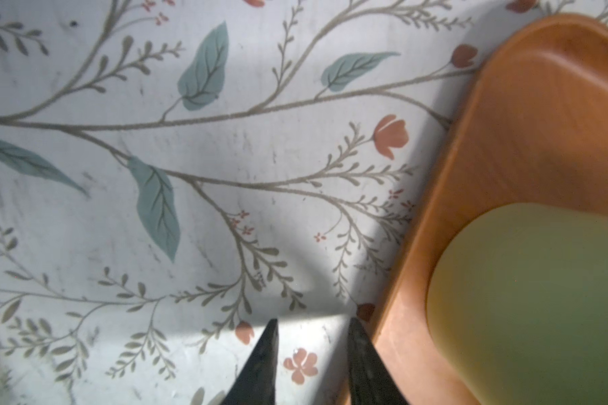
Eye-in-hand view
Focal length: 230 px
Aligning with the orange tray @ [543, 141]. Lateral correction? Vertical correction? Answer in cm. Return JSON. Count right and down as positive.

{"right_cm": 10.2, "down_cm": -6.6}

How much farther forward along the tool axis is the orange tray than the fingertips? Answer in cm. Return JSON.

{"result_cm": 3.8}

